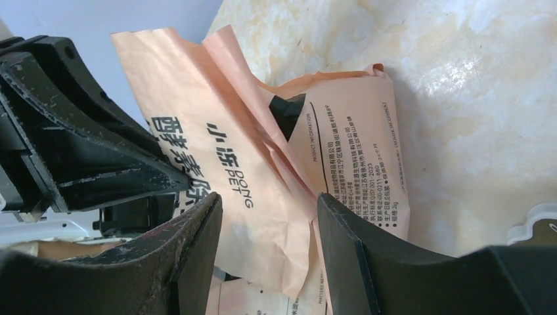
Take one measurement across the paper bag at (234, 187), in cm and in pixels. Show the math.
True span ≈ 17.5 cm
Opposite edges: (134, 33), (300, 288)
Apparent span = √((300 − 134)² + (288 − 33)²) = 304 px
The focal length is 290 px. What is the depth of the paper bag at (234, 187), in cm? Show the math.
Distance from the camera = focal length × true span ÷ apparent span = 290 × 17.5 ÷ 304 = 16.7 cm
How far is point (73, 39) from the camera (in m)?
0.512
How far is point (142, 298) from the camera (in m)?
0.060
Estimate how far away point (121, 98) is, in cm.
66.3
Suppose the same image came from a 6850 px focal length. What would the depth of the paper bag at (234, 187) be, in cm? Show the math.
Distance from the camera = focal length × true span ÷ apparent span = 6850 × 17.5 ÷ 304 = 394.3 cm
